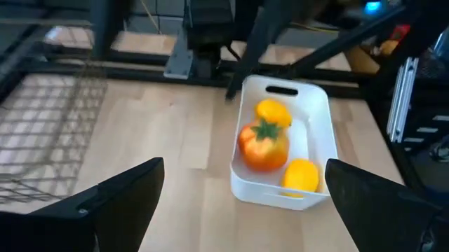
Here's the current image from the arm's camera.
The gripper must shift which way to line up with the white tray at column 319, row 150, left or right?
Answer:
Right, judging by the image.
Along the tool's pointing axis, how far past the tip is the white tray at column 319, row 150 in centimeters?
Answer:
22.9 cm in the pointing direction.
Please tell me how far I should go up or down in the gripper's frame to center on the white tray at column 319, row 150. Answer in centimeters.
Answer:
It's 9.9 cm down.
